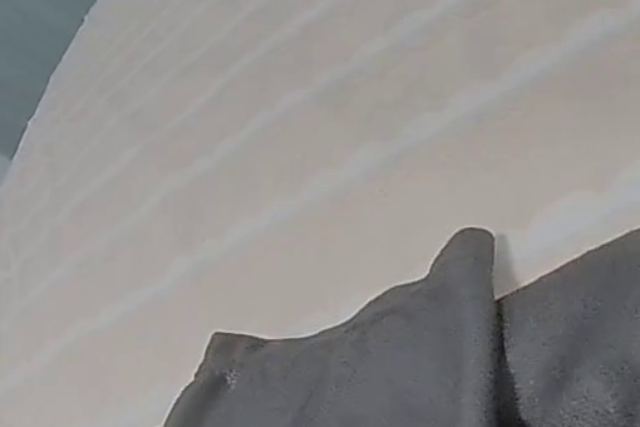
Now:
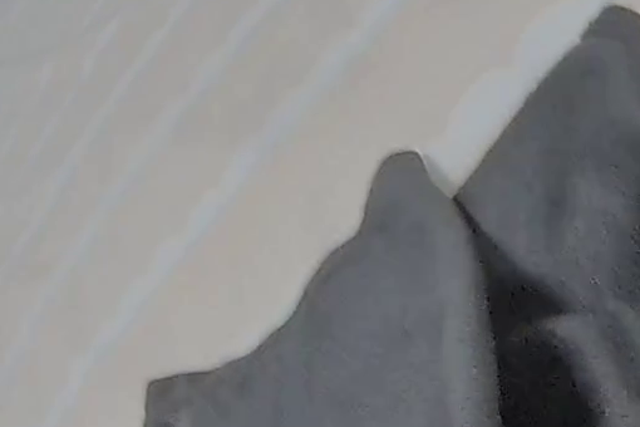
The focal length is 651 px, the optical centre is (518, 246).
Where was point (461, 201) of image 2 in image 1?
[501, 313]
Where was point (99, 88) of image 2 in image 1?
[277, 15]
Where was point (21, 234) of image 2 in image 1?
[173, 116]
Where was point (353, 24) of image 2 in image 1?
[494, 77]
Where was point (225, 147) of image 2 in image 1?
[354, 138]
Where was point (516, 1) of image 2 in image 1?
[632, 131]
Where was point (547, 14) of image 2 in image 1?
out of view
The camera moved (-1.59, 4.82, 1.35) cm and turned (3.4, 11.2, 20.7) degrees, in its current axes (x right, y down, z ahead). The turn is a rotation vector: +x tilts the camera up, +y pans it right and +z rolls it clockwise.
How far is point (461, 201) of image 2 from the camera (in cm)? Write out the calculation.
In image 1: (501, 313)
Lens distortion: small
With the camera's turn undone = (501, 313) rotated by (-3.4, -11.2, -20.7) degrees = (406, 378)
Shift in y = 378 − 201 = 177 px
Pixels from centre = 378 − 246 = 132 px
Depth = (focal length × move down − pixels from centre × move ahead) ÷ shift = (651 × 4.82 − 132 × 1.35) ÷ 177 = (3137.82 − 178.2) ÷ 177 = 2959.62 ÷ 177 = 16.7 cm
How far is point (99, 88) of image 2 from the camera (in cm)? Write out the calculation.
In image 1: (277, 15)
Lens distortion: too large to triangulate
Estimated depth ≈ 36.7 cm
